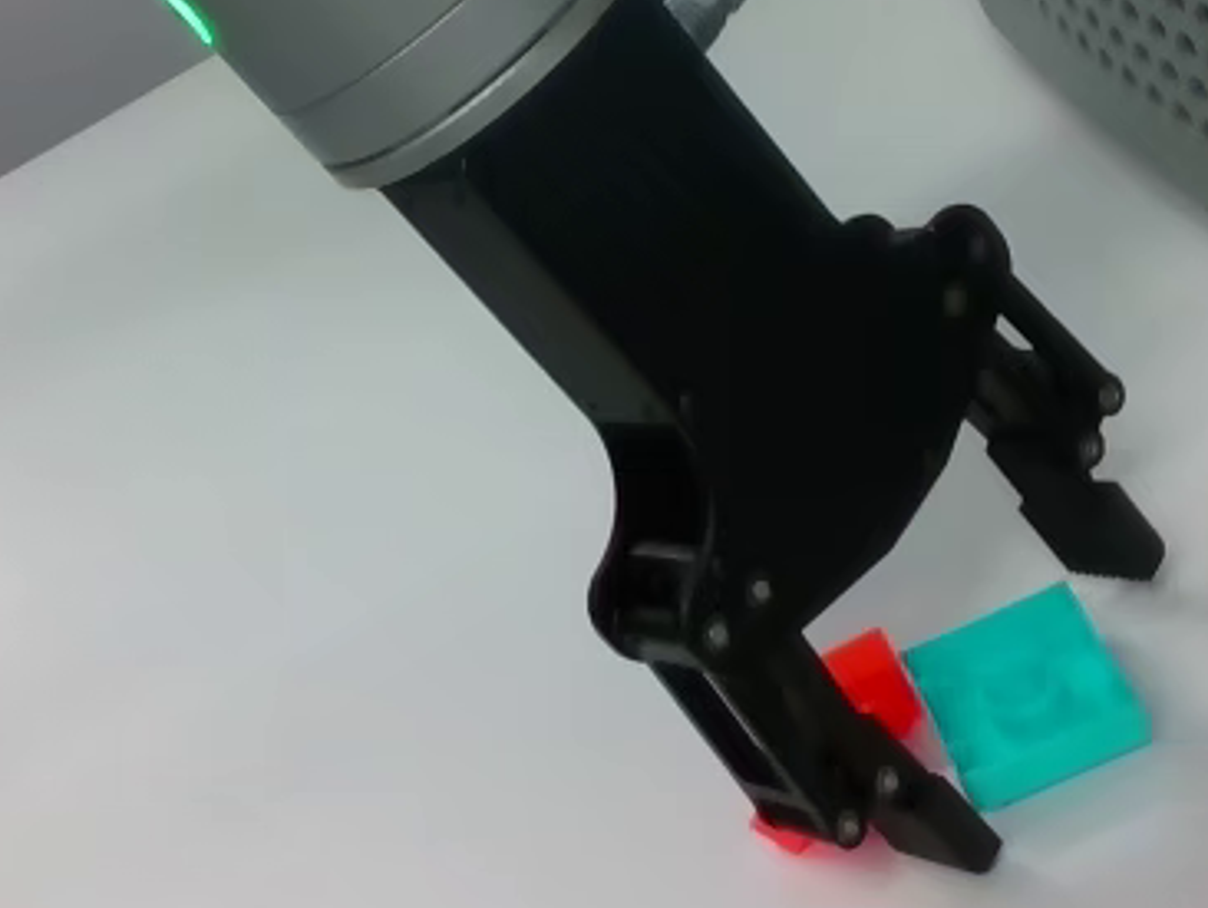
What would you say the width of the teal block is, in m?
0.032 meters

